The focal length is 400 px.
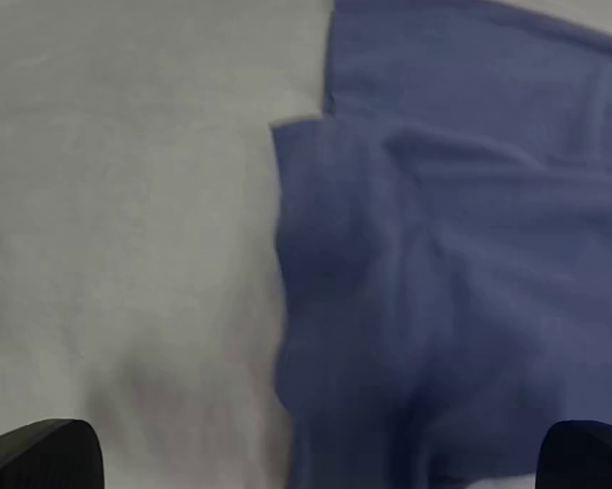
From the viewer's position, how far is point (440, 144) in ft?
0.586

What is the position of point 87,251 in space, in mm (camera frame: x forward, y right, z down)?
(154, -91, 4)

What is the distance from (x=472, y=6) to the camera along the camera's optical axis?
26.7cm

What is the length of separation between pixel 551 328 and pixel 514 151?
89 mm

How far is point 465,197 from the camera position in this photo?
0.545 feet

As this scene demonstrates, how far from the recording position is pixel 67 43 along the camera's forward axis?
0.246 m

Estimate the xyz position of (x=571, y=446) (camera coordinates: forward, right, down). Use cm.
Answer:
(6.7, 5.6, 4.3)

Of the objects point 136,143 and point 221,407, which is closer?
point 221,407

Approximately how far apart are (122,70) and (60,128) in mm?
56

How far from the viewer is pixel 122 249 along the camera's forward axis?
155mm

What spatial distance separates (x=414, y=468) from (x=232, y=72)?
21.3cm

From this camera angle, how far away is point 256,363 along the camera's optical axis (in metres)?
0.134

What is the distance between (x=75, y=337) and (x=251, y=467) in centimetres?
8.0

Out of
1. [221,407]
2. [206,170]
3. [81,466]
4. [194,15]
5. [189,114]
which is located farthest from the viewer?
[194,15]

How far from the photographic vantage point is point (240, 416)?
125mm

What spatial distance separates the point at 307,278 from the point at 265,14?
0.208 metres

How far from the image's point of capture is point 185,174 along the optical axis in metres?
0.176

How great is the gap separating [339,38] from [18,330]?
238mm

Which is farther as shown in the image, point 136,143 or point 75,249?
point 136,143

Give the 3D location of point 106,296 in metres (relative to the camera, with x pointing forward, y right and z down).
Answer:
(0.145, -0.077, 0.020)

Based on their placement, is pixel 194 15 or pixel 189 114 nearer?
pixel 189 114

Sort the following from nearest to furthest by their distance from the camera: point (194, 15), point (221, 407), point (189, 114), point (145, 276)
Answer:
point (221, 407)
point (145, 276)
point (189, 114)
point (194, 15)

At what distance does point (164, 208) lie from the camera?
0.166 meters
